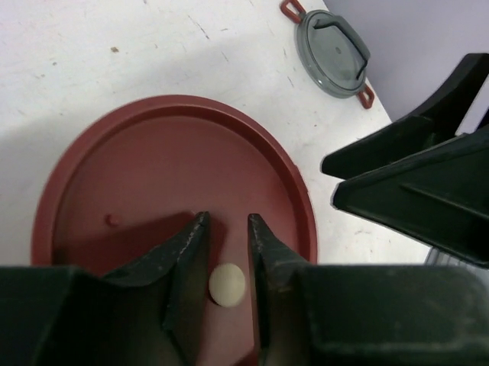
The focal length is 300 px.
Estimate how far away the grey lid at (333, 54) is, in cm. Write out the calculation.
True span ~ 13.9 cm
Endpoints: (303, 19), (362, 88)
Span in pixels = sqrt((362 - 303)**2 + (88 - 19)**2) = 91 px
Depth = focal length * true span / span in pixels = 300 * 13.9 / 91 = 45.8 cm
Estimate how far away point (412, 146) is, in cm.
20.3
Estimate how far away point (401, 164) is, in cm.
15.1
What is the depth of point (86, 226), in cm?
12.8
